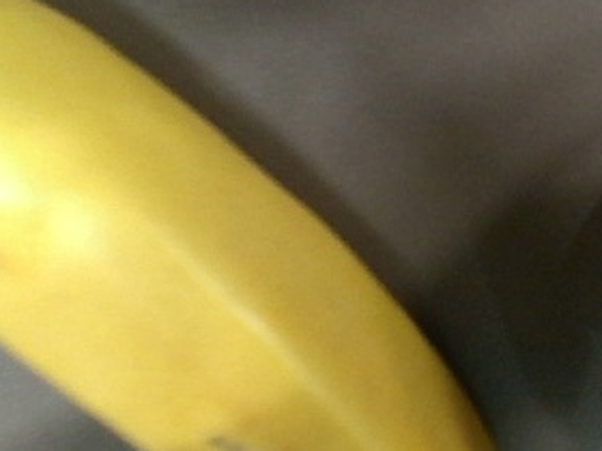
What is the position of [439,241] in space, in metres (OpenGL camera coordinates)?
(0.024, -0.003, -0.143)

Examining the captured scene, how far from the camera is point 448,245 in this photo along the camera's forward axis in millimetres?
143

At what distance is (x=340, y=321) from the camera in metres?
0.118

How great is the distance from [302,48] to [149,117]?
3.0 centimetres

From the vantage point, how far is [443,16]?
5.06 inches

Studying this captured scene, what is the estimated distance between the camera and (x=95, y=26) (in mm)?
134

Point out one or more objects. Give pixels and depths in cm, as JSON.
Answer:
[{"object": "banana", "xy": [166, 312], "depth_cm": 10.8}]

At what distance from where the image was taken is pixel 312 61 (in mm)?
133

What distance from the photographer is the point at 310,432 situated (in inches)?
4.47

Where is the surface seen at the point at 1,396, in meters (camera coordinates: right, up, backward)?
(-0.053, -0.031, -0.161)

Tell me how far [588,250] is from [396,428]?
1.98 inches

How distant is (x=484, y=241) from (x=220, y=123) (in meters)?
0.048

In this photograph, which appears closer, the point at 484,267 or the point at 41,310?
the point at 41,310

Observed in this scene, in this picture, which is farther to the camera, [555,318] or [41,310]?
[555,318]

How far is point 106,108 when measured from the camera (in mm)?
111

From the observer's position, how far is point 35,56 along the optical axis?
4.32 inches

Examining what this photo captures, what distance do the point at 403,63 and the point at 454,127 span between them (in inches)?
0.53
